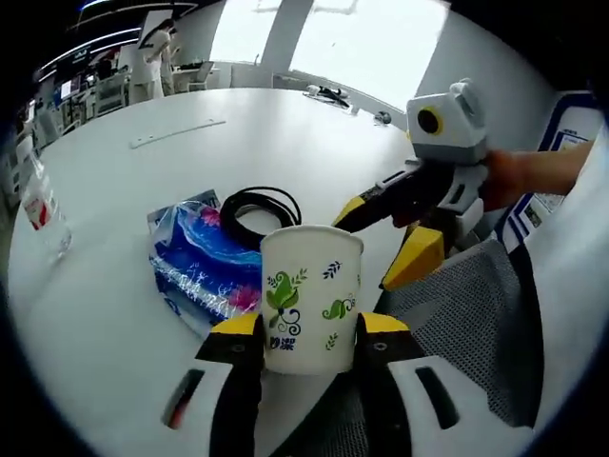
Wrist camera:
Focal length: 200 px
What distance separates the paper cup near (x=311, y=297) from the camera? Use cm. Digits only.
9.5

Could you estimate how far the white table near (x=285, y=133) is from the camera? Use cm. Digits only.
53.3

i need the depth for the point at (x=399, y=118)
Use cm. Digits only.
190.0

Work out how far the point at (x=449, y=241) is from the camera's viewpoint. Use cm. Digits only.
10.8

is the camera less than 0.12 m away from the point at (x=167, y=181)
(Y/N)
N

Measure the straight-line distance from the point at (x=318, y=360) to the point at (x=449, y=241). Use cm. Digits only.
10.7

